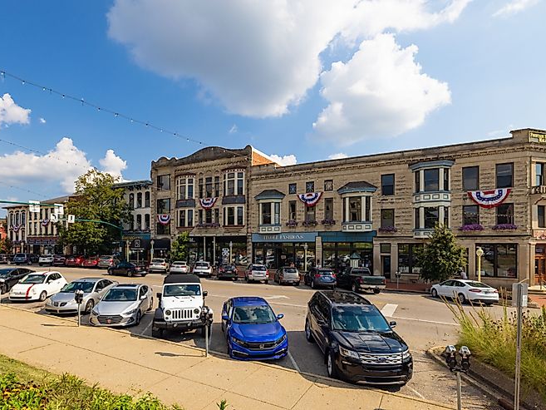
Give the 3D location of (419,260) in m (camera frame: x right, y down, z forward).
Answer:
(10.71, 4.10, 28.23)

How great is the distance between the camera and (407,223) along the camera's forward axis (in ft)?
108

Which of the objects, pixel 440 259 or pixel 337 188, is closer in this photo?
pixel 440 259

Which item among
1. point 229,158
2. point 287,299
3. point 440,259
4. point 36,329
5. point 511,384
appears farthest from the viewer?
point 229,158

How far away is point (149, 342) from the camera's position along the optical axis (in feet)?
37.3

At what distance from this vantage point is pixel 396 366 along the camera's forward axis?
8.50m

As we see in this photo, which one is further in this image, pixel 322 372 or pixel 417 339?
pixel 417 339

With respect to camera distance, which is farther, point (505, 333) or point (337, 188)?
point (337, 188)

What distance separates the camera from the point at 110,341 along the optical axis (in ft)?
36.6

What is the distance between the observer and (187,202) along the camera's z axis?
44684 millimetres

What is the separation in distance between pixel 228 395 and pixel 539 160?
3044cm

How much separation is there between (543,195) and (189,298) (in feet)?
90.0

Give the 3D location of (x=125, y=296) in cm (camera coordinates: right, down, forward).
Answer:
(-591, 365, 1461)

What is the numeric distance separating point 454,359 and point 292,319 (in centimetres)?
924

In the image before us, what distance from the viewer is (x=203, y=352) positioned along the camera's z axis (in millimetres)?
10502

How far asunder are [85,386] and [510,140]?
3221 cm

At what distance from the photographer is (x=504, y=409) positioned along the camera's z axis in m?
7.81

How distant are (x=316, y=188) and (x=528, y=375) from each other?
97.1 feet

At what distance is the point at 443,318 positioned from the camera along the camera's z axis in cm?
1702

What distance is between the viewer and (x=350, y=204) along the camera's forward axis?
116 ft

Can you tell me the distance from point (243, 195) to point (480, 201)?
22460 mm

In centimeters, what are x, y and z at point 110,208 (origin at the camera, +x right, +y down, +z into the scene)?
(-2086, 43, 4669)

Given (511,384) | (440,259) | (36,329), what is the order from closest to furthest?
1. (511,384)
2. (36,329)
3. (440,259)
